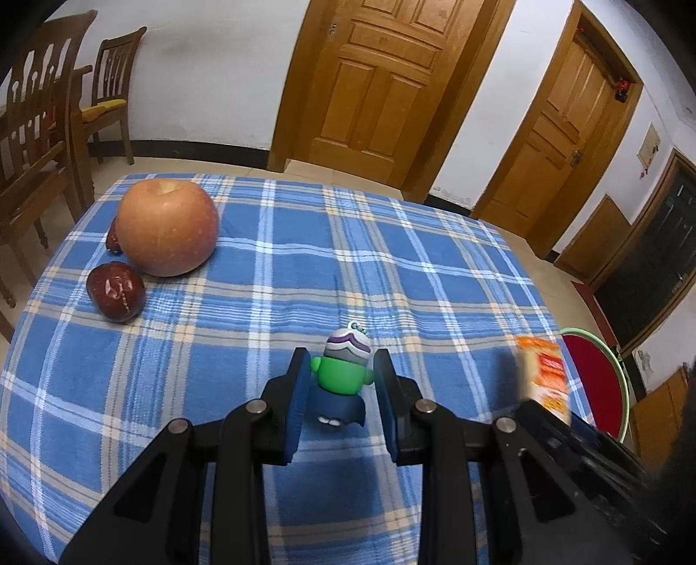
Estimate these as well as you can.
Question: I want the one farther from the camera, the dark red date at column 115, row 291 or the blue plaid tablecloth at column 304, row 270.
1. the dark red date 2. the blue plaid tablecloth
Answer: 2. the blue plaid tablecloth

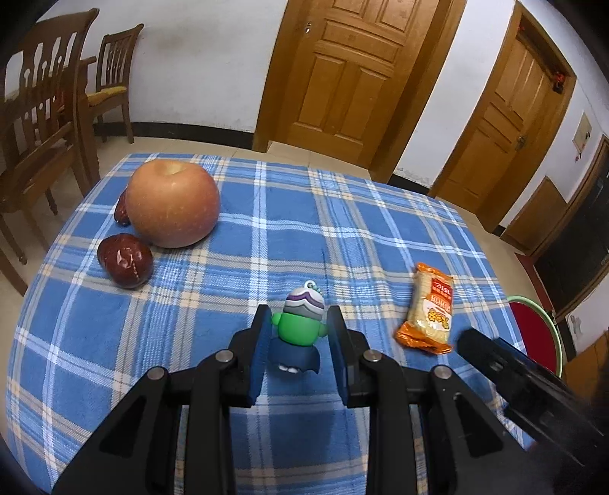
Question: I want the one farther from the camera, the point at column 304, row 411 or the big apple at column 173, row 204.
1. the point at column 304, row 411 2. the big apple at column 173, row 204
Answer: 2. the big apple at column 173, row 204

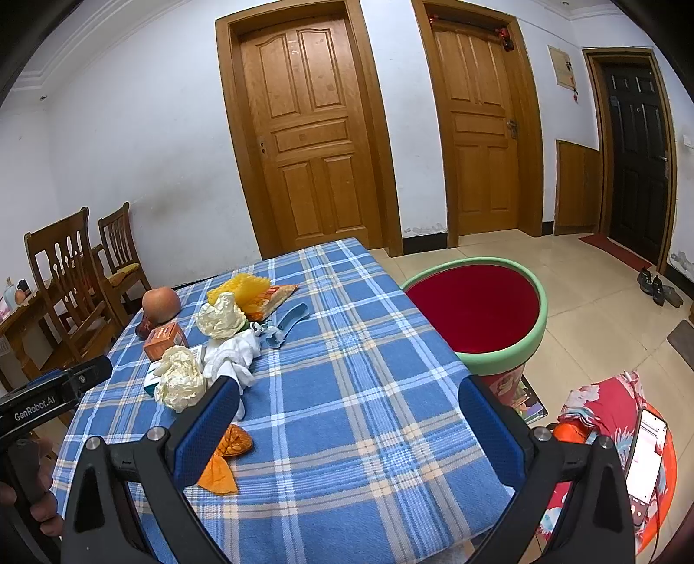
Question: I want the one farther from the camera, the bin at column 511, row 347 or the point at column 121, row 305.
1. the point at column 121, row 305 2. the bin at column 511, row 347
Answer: 1. the point at column 121, row 305

